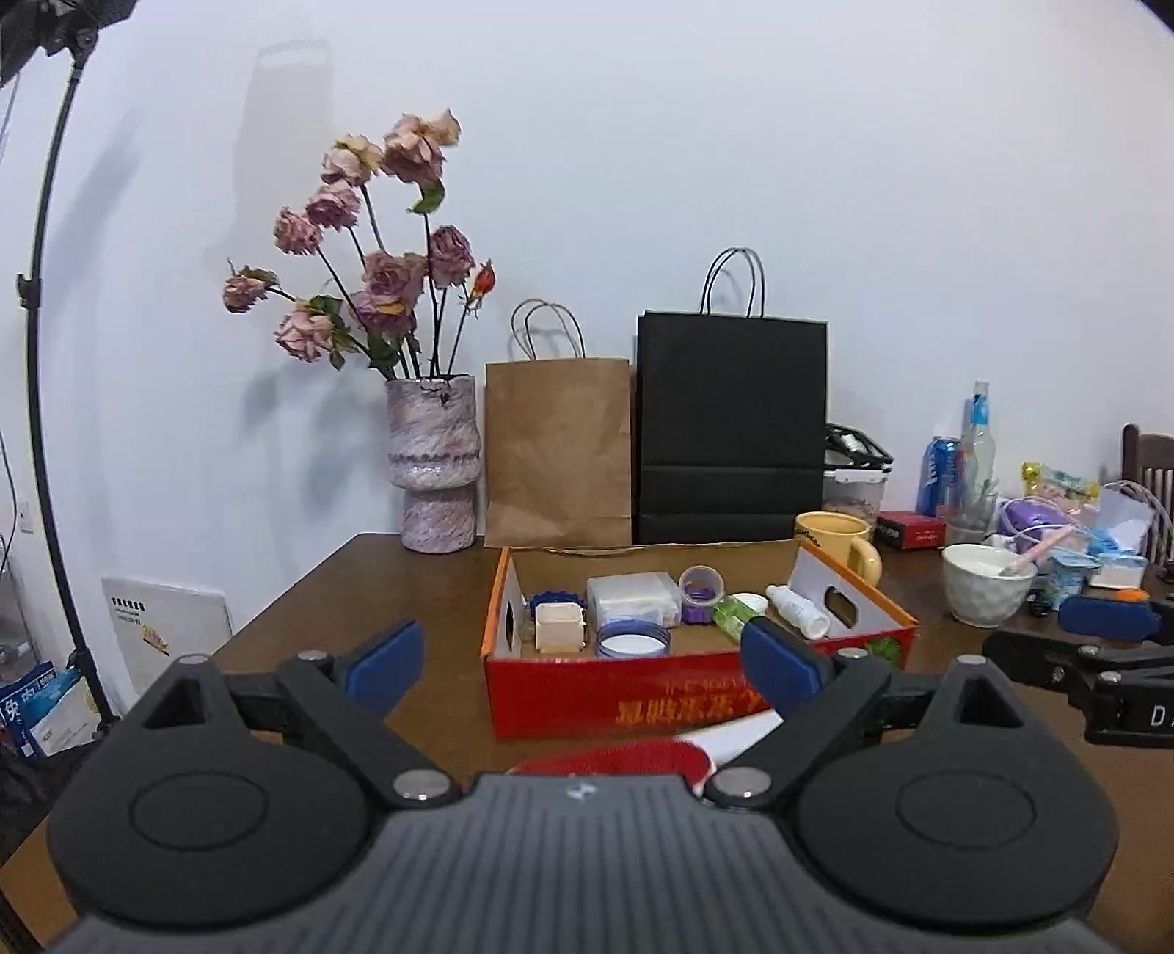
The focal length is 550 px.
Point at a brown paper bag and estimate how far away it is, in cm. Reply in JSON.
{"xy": [556, 415], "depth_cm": 74.2}
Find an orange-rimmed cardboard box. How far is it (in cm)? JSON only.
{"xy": [580, 693], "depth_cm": 34.7}
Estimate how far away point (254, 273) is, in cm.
60.9
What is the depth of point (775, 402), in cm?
67.7
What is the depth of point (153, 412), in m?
0.813
